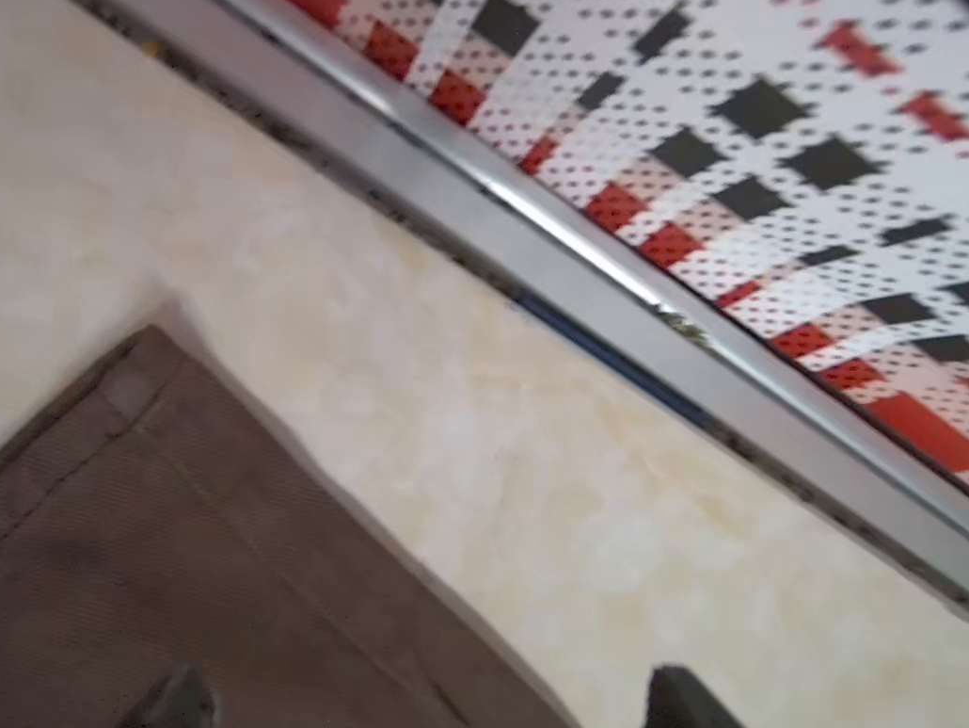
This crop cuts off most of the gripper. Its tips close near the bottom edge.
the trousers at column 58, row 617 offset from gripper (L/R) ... Left by 10.2 centimeters
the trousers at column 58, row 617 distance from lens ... 17.8 centimeters
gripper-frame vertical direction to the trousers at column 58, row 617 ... Down
